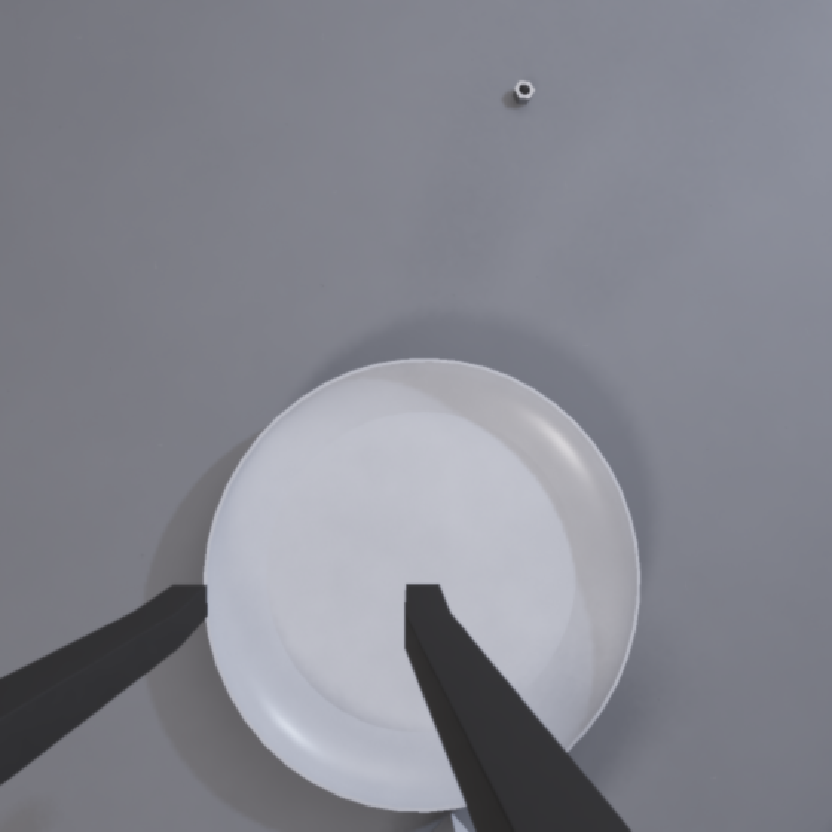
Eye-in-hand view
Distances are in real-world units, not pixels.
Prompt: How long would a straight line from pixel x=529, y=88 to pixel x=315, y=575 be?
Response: 10.8 inches

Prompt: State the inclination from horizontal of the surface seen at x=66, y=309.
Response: 0°

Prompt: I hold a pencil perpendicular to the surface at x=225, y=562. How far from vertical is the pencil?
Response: 44°

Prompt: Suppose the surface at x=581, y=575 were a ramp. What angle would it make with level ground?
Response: 22°

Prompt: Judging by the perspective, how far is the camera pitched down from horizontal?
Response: 81°

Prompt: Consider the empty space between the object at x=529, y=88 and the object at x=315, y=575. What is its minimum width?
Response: 6.1 inches

